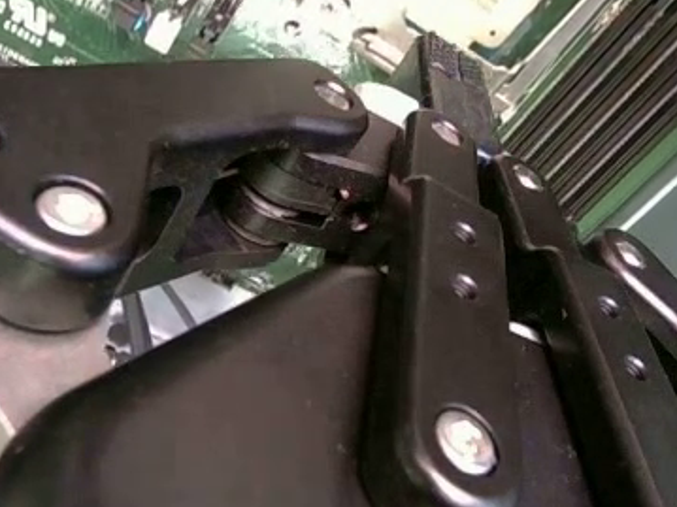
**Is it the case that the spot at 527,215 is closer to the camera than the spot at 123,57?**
Yes.

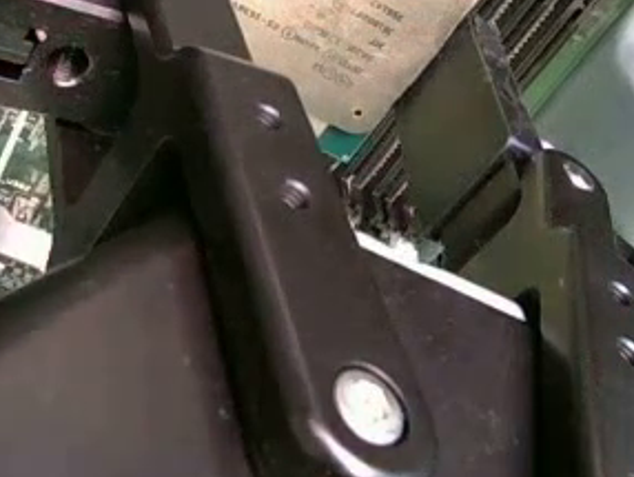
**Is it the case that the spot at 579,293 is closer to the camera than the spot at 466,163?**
Yes.

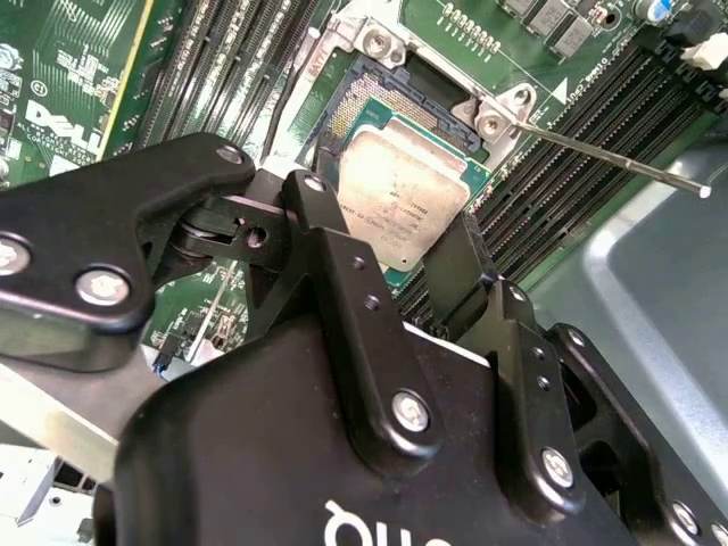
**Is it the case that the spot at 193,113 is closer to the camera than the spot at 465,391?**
No.

